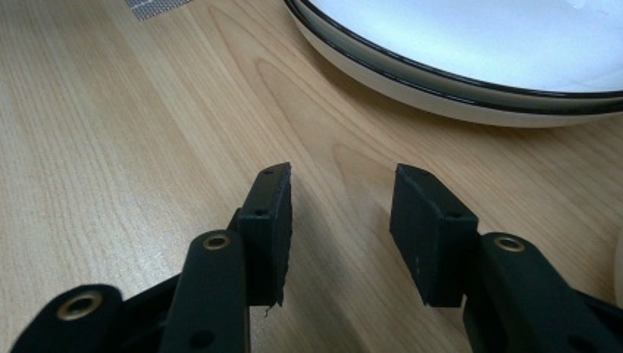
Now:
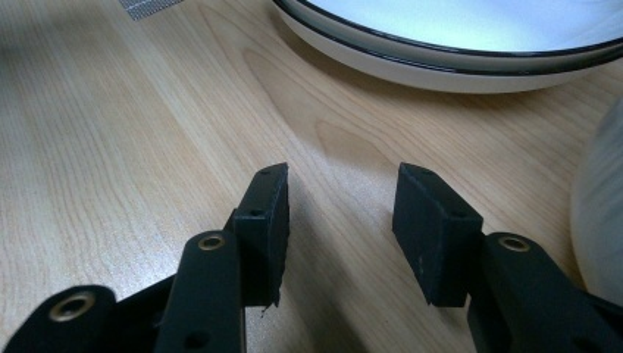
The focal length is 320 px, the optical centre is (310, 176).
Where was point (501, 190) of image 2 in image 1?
[529, 230]
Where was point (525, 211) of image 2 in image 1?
[553, 254]
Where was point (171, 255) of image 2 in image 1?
hidden
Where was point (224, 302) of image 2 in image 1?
on the gripper
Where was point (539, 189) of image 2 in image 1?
[569, 230]
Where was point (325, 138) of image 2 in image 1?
[343, 164]
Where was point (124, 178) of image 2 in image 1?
[127, 200]
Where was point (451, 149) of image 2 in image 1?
[476, 181]
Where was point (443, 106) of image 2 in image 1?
[467, 133]
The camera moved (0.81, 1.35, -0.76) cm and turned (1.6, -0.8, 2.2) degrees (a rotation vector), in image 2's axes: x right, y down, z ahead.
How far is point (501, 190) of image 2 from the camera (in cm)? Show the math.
In image 1: (529, 230)
Lens distortion: small
Corrected for the turn = (529, 230) rotated by (-1.6, 0.8, -2.2) degrees = (539, 231)
Shift in y = 231 - 190 = 41 px
Pixels from centre = 231 - 176 = 55 px
Depth = (focal length * move down - pixels from centre * move ahead) / shift = (320 * 1.35 - 55 * (-0.76)) / 41 = (432 - (-41.8)) / 41 = 473.8 / 41 = 11.6 cm
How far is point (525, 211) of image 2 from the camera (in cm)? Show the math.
In image 1: (553, 254)
Lens distortion: small
Corrected for the turn = (553, 254) rotated by (-1.6, 0.8, -2.2) degrees = (565, 255)
Shift in y = 255 - 211 = 44 px
Pixels from centre = 255 - 176 = 79 px
Depth = (focal length * move down - pixels from centre * move ahead) / shift = (320 * 1.35 - 79 * (-0.76)) / 44 = (432 - (-60.04)) / 44 = 492.04 / 44 = 11.2 cm
